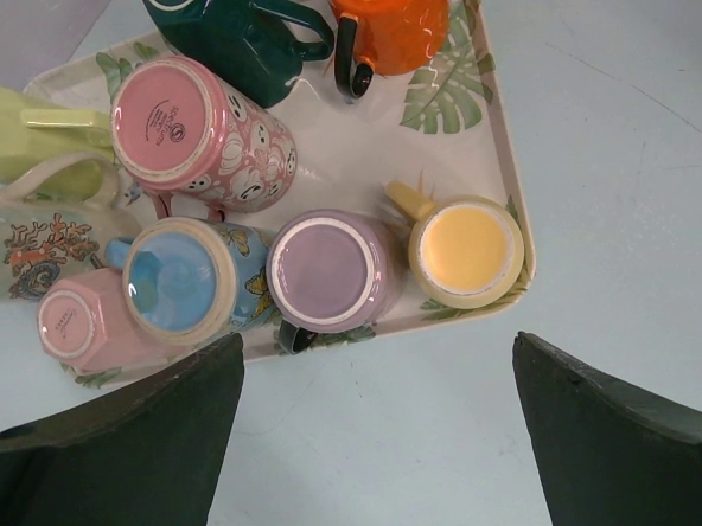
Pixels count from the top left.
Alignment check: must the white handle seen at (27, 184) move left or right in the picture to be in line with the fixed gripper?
Right.

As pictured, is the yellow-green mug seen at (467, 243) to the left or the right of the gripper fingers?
Right.

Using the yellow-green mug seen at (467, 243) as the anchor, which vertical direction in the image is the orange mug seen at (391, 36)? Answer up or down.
Up.

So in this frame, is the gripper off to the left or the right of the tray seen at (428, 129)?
Left.

